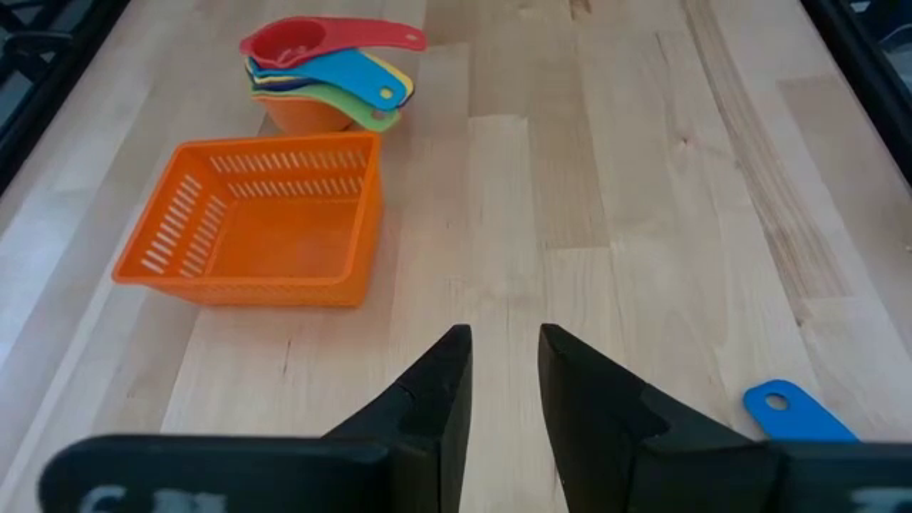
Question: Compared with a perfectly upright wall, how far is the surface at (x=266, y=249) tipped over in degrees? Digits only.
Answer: 90

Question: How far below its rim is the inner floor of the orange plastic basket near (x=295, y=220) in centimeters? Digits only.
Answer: 5.5

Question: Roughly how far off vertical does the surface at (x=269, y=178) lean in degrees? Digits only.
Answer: 10

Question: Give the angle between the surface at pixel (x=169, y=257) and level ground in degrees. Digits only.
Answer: 81

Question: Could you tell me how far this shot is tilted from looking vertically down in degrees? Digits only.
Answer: 32

